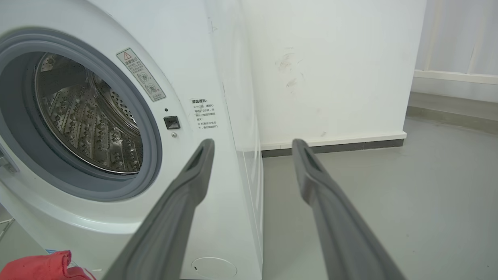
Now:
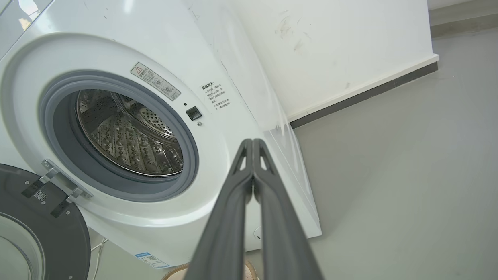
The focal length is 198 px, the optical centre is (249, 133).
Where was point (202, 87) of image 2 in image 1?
[192, 101]
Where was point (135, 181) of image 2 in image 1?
[76, 168]
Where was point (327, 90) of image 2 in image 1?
[304, 132]
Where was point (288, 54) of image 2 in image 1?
[280, 87]
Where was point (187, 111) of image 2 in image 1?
[165, 118]
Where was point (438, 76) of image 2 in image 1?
[401, 152]
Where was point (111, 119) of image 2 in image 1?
[74, 89]
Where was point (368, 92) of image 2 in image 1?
[338, 147]
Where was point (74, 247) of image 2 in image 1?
out of view
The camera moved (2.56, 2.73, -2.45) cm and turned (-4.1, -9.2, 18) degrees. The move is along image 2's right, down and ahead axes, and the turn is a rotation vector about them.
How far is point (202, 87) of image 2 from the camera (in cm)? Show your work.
Same point in image 1: (192, 101)
Lens distortion: small
With the camera's turn undone = (192, 101) rotated by (4.1, 9.2, -18) degrees = (215, 102)
Parallax in y = 102 - 87 = 15 px
Pixels from centre = 102 - 133 = -31 px
Depth = (focal length * move down - pixels from centre * move ahead) / parallax = (198 * 2.73 - (-31) * (-2.45)) / 15 = (540.54 - 75.95) / 15 = 464.59 / 15 = 31.0 cm
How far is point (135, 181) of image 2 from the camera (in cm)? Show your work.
Same point in image 1: (76, 168)
Lens distortion: too large to triangulate
Depth by eye ≈ 55.6 cm
